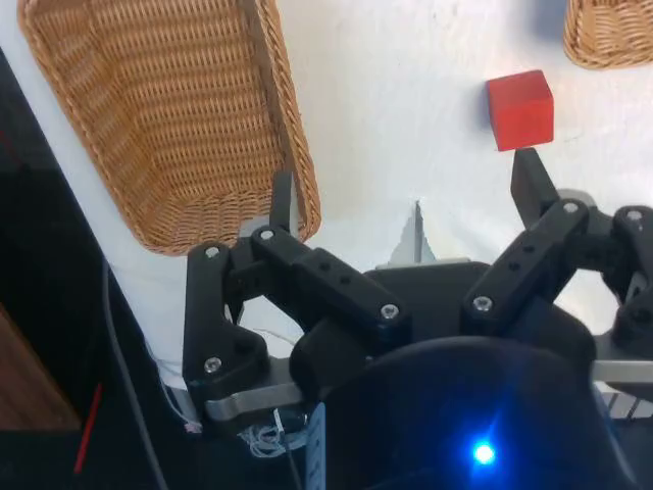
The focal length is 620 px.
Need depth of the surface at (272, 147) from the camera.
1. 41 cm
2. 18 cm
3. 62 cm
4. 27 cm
3.
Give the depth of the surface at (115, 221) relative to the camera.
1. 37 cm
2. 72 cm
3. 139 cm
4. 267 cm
2.
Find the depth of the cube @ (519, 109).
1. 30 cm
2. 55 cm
2.
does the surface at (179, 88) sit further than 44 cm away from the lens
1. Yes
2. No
1.
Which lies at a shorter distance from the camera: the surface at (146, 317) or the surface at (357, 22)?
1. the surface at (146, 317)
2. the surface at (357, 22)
2.
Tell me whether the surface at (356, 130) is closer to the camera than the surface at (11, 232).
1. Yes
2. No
1.
